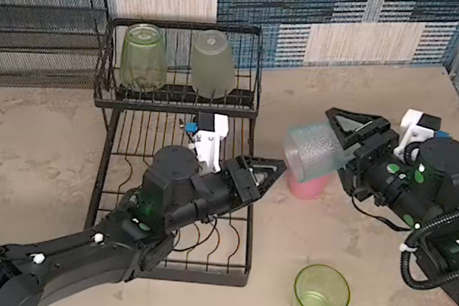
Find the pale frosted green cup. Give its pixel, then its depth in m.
(213, 49), 0.856 m
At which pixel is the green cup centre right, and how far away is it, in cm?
(322, 293), 89.5 cm
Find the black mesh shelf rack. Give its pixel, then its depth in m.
(3, 6), 1.128 m
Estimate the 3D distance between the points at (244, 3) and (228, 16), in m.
0.046
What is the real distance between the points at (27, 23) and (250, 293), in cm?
72.4
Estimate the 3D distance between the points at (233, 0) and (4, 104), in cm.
55.0
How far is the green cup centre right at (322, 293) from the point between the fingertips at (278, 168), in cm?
25.1
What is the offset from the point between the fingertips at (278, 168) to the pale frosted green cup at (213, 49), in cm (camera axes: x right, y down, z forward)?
-9.4, -18.5, 5.2
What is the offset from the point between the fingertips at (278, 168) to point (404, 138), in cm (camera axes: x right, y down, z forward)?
15.4, -4.7, -8.3
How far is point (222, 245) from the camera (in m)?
0.950
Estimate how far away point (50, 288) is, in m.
0.520
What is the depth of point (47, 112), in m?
1.172
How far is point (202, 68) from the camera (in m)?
0.929
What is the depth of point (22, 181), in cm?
106.0
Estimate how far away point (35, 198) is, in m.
1.021
